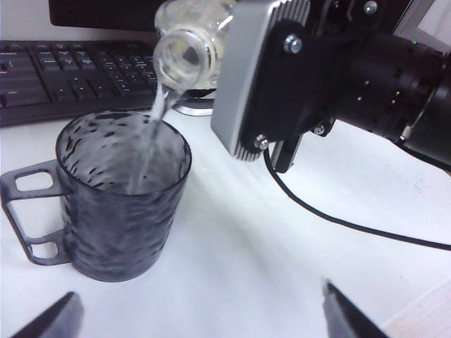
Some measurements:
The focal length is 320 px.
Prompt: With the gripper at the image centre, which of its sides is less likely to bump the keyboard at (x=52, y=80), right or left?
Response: Right

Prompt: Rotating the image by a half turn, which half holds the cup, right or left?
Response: Right

